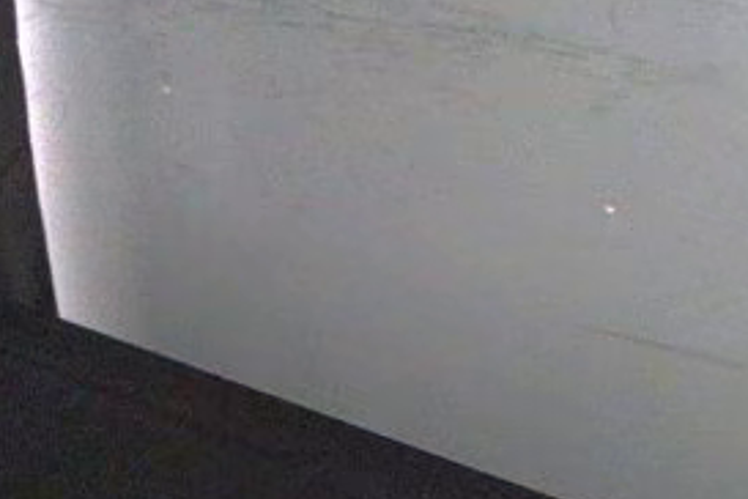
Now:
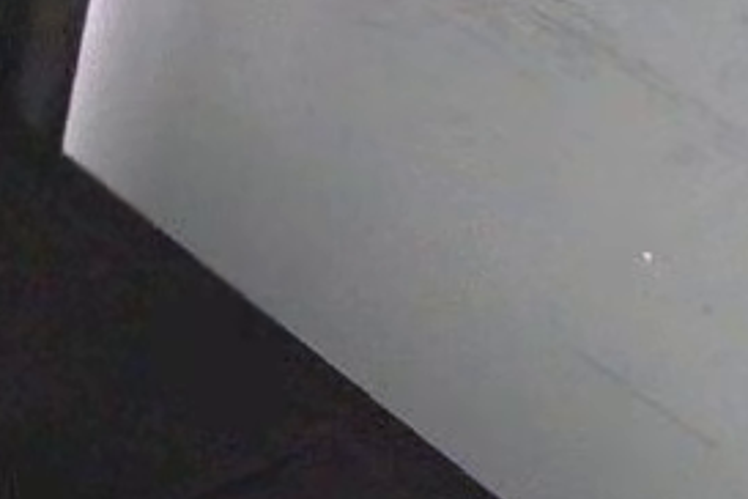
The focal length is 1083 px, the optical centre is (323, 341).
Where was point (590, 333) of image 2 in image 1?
[587, 302]
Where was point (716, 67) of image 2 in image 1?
[601, 11]
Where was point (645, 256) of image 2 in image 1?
[607, 210]
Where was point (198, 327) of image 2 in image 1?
[174, 416]
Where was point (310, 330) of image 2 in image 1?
[337, 396]
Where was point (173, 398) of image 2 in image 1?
[159, 486]
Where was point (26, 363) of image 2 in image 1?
out of view
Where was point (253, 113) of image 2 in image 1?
[215, 216]
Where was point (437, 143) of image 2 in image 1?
[383, 180]
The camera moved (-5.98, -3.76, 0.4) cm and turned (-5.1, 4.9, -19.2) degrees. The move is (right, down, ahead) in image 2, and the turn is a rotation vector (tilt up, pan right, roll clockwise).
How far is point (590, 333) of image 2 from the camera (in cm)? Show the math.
Match in image 1: (587, 302)
Lens distortion: small
With the camera's turn undone = (587, 302) rotated by (5.1, -4.9, 19.2) degrees = (507, 281)
Parallax in x = 507 − 590 = -83 px
Pixels from centre = 507 − 323 = 184 px
Depth = (focal length × move right − pixels from centre × move ahead) / parallax = (1083 × (-5.98) − 184 × 0.4) / (-83) = (-6476.34 − 73.6) / (-83) = -6549.94 / (-83) = 78.9 cm
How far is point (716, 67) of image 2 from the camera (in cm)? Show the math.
Match in image 1: (601, 11)
Lens distortion: small
With the camera's turn undone = (601, 11) rotated by (5.1, -4.9, 19.2) degrees = (621, 10)
Parallax in x = 621 − 716 = -95 px
Pixels from centre = 621 − 323 = 298 px
Depth = (focal length × move right − pixels from centre × move ahead) / parallax = (1083 × (-5.98) − 298 × 0.4) / (-95) = (-6476.34 − 119.2) / (-95) = -6595.54 / (-95) = 69.4 cm
